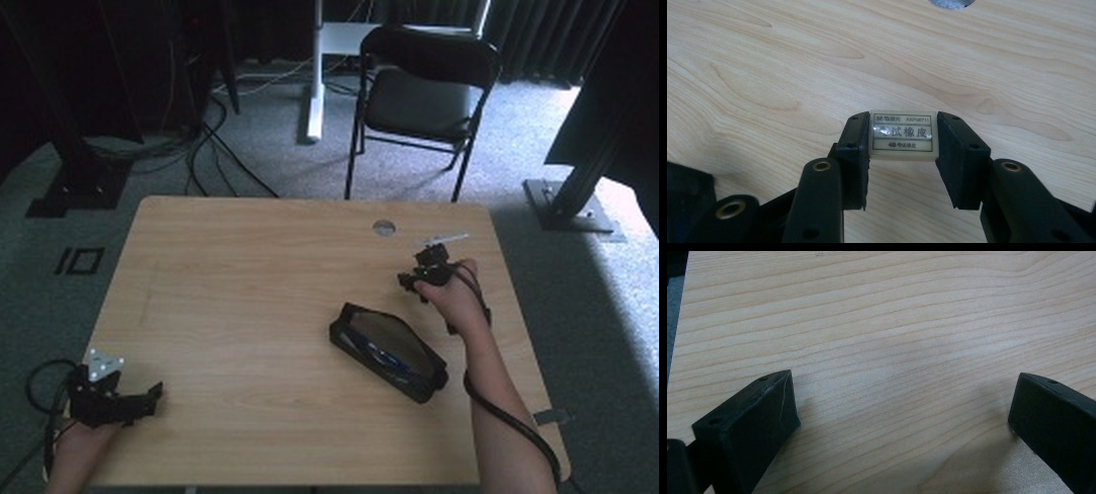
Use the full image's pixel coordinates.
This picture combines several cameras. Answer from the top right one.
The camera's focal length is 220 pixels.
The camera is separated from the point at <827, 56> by 7in.
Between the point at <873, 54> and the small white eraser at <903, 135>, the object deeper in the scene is the point at <873, 54>.
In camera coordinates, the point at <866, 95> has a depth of 7in.
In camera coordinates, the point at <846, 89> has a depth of 7in.
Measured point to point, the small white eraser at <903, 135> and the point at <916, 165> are 2in apart.
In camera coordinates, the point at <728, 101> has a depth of 7in.
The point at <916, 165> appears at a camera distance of 6in.
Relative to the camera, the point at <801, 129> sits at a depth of 6in.
